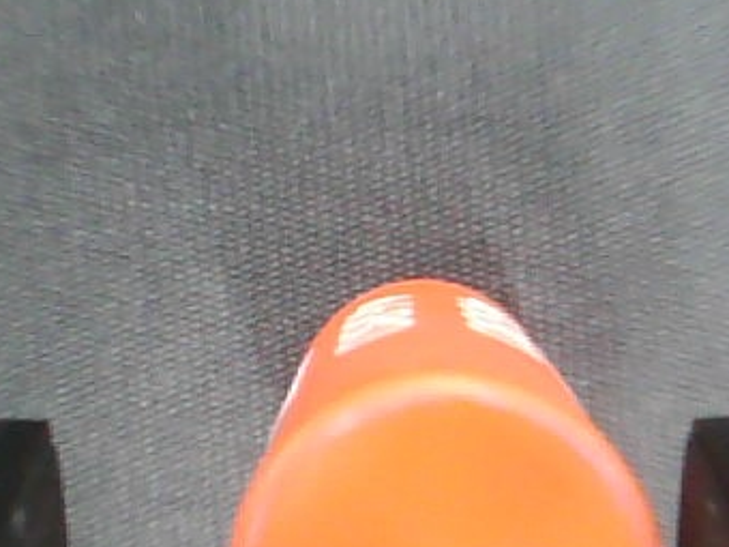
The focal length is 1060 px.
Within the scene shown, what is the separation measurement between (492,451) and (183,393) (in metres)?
0.087

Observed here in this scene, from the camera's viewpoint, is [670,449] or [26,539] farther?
[670,449]

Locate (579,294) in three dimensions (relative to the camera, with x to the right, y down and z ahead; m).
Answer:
(0.038, 0.004, 0.189)

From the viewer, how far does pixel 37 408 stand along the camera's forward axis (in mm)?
195

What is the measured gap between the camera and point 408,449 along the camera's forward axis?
12.0 centimetres

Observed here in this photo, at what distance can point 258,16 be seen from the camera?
0.187 metres

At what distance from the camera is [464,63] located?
0.185 meters

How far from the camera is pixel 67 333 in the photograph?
19.4 cm

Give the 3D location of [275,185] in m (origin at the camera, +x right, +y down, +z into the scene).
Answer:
(-0.016, -0.016, 0.189)

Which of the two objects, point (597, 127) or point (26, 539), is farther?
point (597, 127)

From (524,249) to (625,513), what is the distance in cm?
7.5

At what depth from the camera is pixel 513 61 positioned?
18.5 cm

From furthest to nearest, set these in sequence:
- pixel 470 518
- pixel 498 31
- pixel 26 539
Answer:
1. pixel 498 31
2. pixel 470 518
3. pixel 26 539

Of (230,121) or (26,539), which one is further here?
(230,121)

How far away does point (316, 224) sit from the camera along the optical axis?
189 mm

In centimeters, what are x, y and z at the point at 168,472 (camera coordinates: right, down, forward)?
(-3.5, 3.6, 19.5)

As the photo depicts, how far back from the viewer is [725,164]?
7.30 inches

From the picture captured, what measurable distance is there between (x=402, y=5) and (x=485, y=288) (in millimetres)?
53

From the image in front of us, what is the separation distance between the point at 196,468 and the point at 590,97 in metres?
0.097

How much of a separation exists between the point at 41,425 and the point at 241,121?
0.304 feet

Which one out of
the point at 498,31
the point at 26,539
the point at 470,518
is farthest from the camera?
the point at 498,31

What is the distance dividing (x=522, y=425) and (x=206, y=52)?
100 mm

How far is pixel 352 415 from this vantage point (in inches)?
4.75
